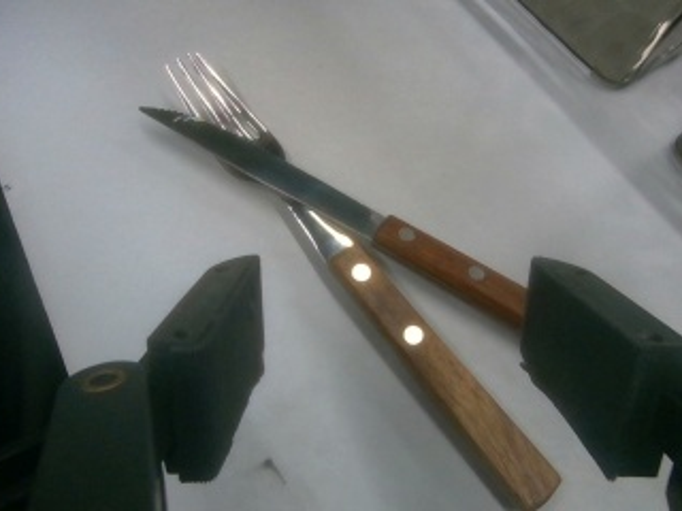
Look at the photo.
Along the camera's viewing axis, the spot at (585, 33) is 19.5 centimeters out.
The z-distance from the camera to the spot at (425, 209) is 18.0 centimeters.
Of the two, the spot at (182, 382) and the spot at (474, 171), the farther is the spot at (474, 171).
